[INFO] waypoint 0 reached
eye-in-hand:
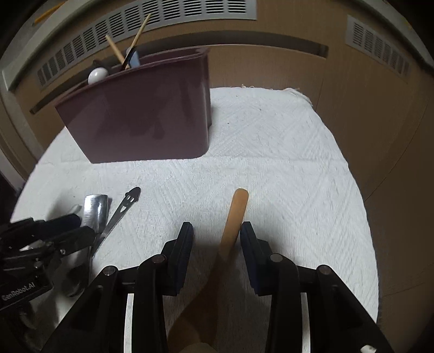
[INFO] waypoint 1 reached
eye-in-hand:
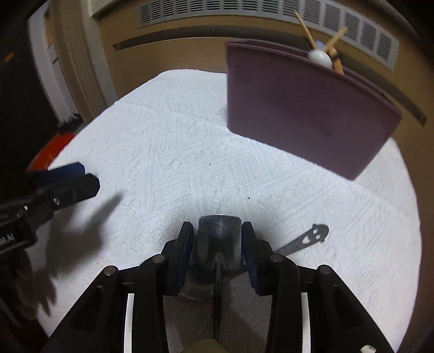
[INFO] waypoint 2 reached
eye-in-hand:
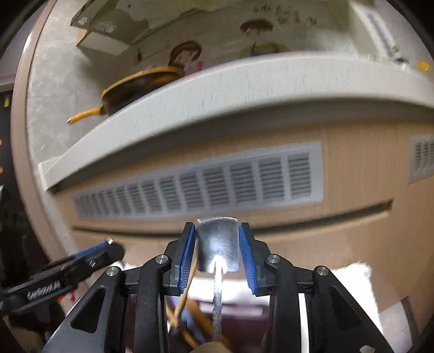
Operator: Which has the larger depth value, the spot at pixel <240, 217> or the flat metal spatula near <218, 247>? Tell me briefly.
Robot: The spot at pixel <240, 217> is further.
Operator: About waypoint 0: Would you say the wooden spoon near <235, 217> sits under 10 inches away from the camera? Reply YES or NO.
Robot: YES
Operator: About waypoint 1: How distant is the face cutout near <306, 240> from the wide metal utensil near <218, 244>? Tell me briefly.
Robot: Somewhere around 3.0 inches.
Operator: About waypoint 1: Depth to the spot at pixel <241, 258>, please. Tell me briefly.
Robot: Roughly 4.4 inches from the viewpoint.
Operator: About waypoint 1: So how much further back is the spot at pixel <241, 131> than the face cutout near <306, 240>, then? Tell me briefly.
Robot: It's 2.6 inches farther away.
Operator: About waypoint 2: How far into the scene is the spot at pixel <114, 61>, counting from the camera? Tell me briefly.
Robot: The camera is 27.8 inches from the spot at pixel <114, 61>.
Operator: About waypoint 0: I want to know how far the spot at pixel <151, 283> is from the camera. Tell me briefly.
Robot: Close to 2.4 inches.
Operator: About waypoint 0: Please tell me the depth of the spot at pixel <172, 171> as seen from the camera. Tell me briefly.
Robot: 6.6 inches, roughly.
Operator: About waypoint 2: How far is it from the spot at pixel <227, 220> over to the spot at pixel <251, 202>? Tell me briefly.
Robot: My estimate is 4.5 inches.
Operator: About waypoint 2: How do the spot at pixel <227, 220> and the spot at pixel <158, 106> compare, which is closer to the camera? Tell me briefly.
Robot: The spot at pixel <227, 220> is in front.
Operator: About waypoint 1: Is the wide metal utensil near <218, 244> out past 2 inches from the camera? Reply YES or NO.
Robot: YES
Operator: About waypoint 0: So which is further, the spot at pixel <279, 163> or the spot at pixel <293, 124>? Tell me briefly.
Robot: The spot at pixel <293, 124>, by depth.
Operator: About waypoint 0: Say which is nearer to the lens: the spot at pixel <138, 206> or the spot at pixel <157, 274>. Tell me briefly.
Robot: The spot at pixel <157, 274>, it seems.
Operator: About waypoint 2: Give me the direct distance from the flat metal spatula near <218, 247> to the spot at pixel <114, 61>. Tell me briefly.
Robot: About 48.3 inches apart.
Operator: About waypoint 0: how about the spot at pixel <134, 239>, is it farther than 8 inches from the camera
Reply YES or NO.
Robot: NO
